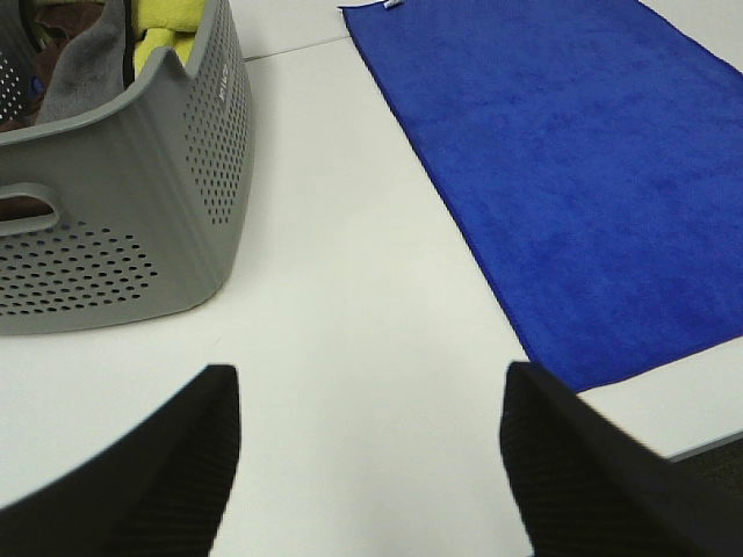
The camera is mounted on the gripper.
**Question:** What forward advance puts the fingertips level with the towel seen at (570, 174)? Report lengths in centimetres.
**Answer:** Approx. 40.1 cm.

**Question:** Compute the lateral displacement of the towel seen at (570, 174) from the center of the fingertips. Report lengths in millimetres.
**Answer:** It comes to 185 mm right.

